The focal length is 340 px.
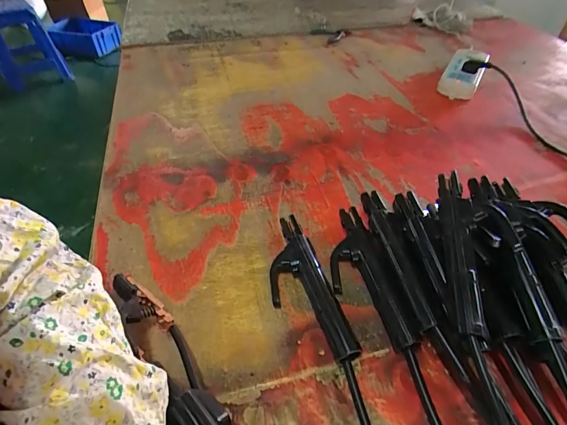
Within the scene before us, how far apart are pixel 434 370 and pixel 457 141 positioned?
1.393 ft

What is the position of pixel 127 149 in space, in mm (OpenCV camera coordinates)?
(-270, -110, 584)

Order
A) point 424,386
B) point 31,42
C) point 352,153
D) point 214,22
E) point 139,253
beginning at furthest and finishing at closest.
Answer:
point 31,42 → point 214,22 → point 352,153 → point 139,253 → point 424,386

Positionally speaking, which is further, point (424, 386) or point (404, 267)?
point (404, 267)

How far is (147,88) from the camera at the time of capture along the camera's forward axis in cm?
74.1

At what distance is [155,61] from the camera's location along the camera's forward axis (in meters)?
0.804

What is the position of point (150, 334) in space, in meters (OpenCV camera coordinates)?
(-0.148, 0.135, 0.375)

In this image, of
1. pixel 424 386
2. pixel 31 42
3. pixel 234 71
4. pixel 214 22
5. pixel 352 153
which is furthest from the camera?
pixel 31 42

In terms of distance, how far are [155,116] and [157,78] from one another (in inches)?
7.60

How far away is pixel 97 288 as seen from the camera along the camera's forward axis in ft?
0.925

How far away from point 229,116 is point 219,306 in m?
0.406

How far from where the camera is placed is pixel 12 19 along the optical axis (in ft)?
6.941

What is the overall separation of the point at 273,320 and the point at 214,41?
31.22 inches

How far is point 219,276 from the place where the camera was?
0.418 metres

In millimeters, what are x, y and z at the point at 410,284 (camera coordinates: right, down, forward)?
(138, 78, 366)

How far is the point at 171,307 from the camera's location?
388 mm

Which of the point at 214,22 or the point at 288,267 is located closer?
the point at 288,267

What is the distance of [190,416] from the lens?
0.267 meters

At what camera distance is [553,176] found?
0.553 meters

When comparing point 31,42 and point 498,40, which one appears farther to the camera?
point 31,42

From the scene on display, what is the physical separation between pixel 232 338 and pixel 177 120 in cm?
45.7

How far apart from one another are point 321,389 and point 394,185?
32.3cm

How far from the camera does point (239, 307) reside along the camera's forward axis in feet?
1.281
